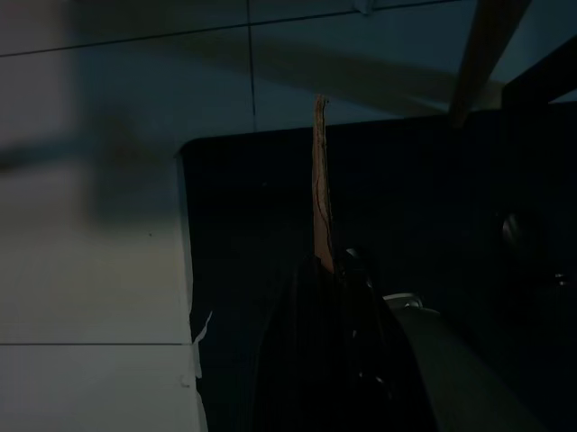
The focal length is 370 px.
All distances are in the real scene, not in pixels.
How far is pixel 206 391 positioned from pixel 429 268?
459mm

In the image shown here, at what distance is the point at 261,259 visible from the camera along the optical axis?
657 mm

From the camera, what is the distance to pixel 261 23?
26.37 inches

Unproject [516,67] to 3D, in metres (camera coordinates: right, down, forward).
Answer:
(0.372, -0.244, 0.605)

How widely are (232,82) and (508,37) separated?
0.457 metres

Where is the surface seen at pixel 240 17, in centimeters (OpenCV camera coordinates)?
(-9.8, -36.6, 67.5)

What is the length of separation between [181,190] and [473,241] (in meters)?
0.524

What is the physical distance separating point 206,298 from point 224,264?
0.238 ft

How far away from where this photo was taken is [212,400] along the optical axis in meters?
0.664

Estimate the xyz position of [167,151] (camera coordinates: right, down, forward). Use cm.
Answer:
(-23.7, -11.8, 68.5)

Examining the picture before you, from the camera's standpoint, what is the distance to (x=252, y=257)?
659 mm

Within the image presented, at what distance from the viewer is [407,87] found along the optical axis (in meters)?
0.629

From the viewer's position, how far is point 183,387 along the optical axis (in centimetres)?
67.1

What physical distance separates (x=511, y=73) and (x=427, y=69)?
13.5 cm

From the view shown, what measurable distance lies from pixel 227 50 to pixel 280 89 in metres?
0.127

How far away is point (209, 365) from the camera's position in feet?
2.185

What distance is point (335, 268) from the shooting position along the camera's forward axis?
0.088m

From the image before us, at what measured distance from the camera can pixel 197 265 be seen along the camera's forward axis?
0.672m
